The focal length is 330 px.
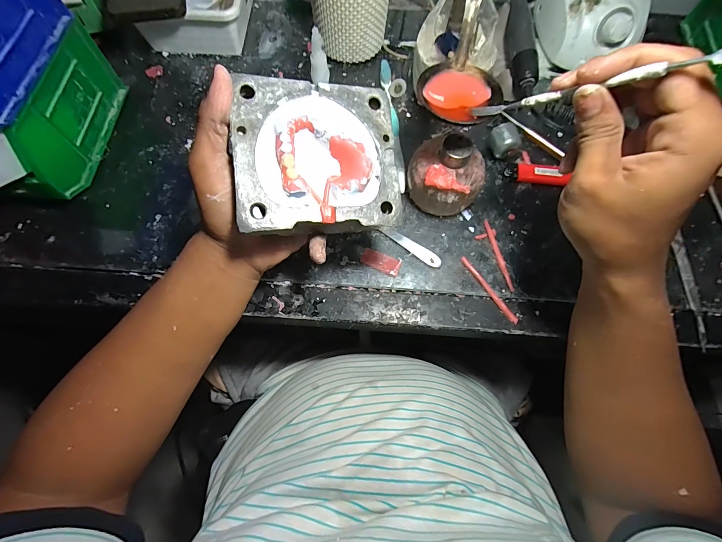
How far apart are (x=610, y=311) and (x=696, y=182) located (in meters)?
0.10

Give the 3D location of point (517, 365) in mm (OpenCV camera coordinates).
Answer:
(219, 132, 469)

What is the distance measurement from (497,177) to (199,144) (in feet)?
1.00

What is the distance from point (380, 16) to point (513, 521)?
51.4 centimetres

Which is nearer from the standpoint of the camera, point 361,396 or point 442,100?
point 442,100

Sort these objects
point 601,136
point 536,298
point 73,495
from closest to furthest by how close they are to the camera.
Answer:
1. point 601,136
2. point 73,495
3. point 536,298

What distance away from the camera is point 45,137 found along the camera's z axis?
304 mm

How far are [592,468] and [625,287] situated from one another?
184mm

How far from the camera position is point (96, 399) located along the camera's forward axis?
0.828 feet

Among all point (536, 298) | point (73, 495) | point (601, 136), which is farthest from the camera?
point (536, 298)

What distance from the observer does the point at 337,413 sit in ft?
1.02

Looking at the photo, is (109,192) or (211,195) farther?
(109,192)

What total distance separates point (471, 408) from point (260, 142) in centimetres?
30.9

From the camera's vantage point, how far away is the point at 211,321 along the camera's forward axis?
0.902ft

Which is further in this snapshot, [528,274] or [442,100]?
[528,274]

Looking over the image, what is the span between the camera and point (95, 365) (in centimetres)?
25.8

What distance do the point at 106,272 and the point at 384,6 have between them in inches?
16.33

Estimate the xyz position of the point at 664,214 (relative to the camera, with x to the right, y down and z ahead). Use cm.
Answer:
(17.4, -3.2, 19.1)

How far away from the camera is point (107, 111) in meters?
0.37

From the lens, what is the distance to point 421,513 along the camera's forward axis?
0.781ft

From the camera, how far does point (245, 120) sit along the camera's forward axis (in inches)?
9.41

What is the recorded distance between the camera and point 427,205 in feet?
1.13

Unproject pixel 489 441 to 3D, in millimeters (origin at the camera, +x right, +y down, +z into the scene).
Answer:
(121, 161, 315)
